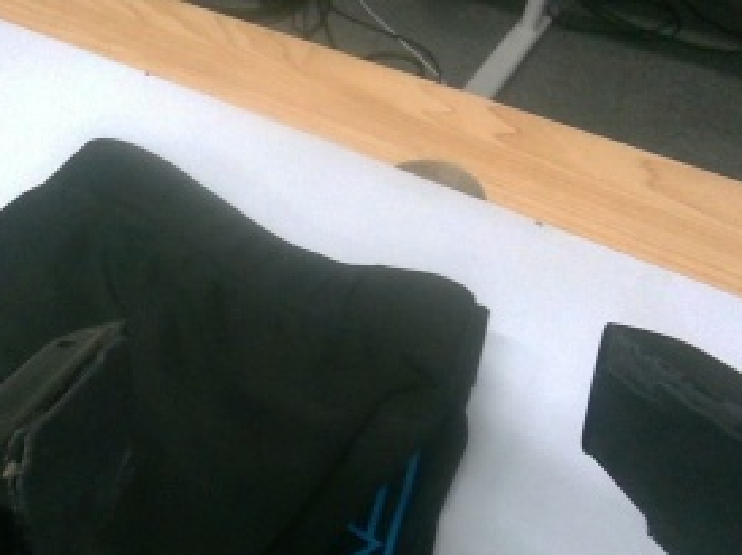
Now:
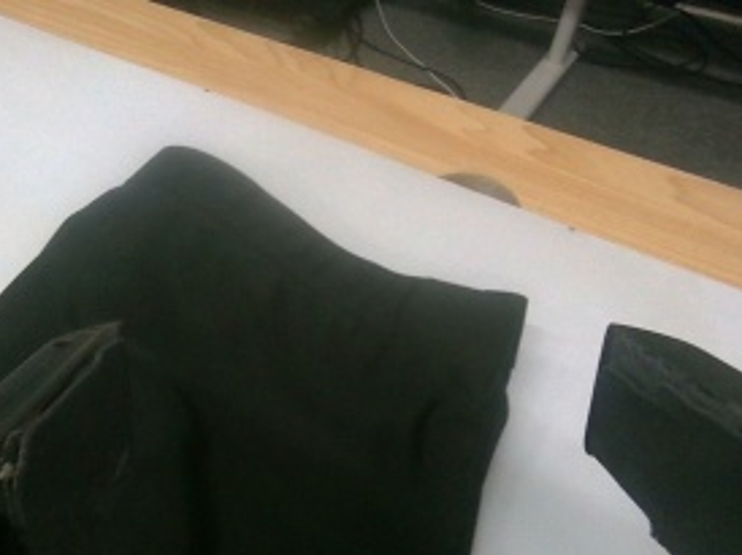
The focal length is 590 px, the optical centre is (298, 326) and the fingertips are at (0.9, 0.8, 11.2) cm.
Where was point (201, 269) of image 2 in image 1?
[130, 270]
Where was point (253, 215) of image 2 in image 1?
[185, 210]
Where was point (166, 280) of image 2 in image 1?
[92, 287]
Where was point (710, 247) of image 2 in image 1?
[684, 236]
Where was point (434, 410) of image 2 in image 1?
[388, 403]
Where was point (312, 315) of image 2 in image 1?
[254, 313]
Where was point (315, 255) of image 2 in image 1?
[254, 250]
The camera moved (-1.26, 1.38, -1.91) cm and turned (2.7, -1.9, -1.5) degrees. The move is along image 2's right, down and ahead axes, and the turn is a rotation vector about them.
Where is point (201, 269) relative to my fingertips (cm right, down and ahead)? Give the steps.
Same point in image 1: (130, 270)
Lens distortion: small
Corrected for the turn = (130, 270) rotated by (-2.7, 1.9, 1.5) degrees = (153, 294)
Shift in x = 153 − 201 = -48 px
Pixels from centre = 153 − 298 = -145 px
Depth = (focal length × move right − pixels from centre × move ahead) / shift = (590 × (-1.26) − (-145) × (-1.91)) / (-48) = (-743.4 − 276.95) / (-48) = -1020.35 / (-48) = 21.3 cm
Right of the camera = (x − centre x) × depth / focal length = (201 − 298) × 21.3 / 590 = -3.5 cm
Down from the camera = (y − centre y) × depth / focal length = (269 − 326) × 21.3 / 590 = -2.1 cm
Offset = (right, down, depth) − fingertips = (-3.5, -2.1, 21.3) − (0.9, 0.8, 11.2) = (-4.4, -2.9, 10.1) cm
Between the fingers? no
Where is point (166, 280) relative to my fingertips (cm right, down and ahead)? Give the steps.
Same point in image 1: (92, 287)
Lens distortion: small
Corrected for the turn = (92, 287) rotated by (-2.7, 1.9, 1.5) degrees = (115, 310)
Shift in x = 115 − 166 = -51 px
Pixels from centre = 115 − 298 = -183 px
Depth = (focal length × move right − pixels from centre × move ahead) / shift = (590 × (-1.26) − (-183) × (-1.91)) / (-51) = (-743.4 − 349.53) / (-51) = -1092.93 / (-51) = 21.4 cm
Right of the camera = (x − centre x) × depth / focal length = (166 − 298) × 21.4 / 590 = -4.8 cm
Down from the camera = (y − centre y) × depth / focal length = (280 − 326) × 21.4 / 590 = -1.7 cm
Offset = (right, down, depth) − fingertips = (-4.8, -1.7, 21.4) − (0.9, 0.8, 11.2) = (-5.7, -2.5, 10.2) cm
Between the fingers? no
